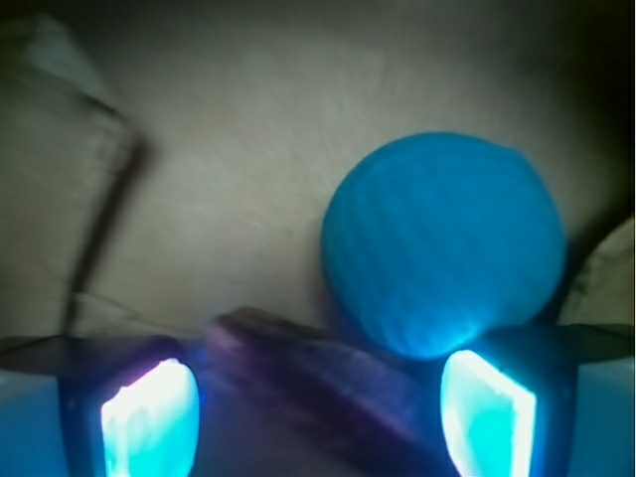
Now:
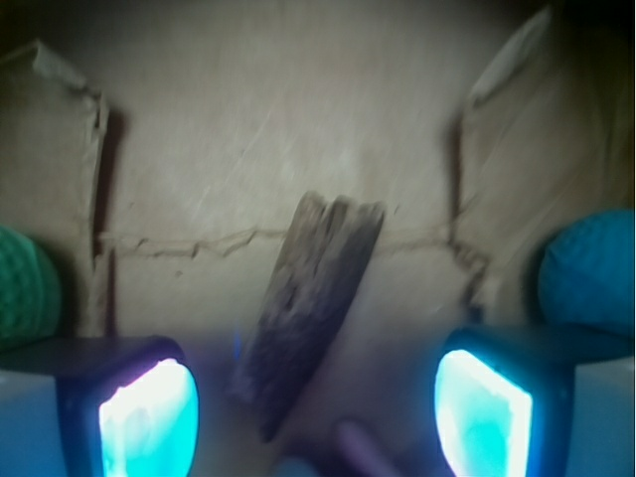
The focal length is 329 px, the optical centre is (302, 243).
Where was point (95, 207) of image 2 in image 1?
[83, 255]
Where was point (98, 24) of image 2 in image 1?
[148, 16]
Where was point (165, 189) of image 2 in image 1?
[183, 255]
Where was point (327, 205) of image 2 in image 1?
moved
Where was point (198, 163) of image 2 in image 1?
[234, 232]
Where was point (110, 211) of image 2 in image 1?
[102, 265]
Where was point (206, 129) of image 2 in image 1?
[255, 191]
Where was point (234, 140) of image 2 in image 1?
[287, 214]
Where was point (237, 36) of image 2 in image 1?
[321, 84]
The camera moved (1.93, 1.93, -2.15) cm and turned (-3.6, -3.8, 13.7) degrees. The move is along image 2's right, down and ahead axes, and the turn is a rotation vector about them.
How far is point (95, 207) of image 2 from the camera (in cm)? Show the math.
Same point in image 1: (83, 255)
Lens distortion: too large to triangulate
Depth ≈ 9.3 cm
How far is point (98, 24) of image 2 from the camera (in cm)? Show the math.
Same point in image 1: (148, 16)
Lens distortion: too large to triangulate
Depth ≈ 9.2 cm
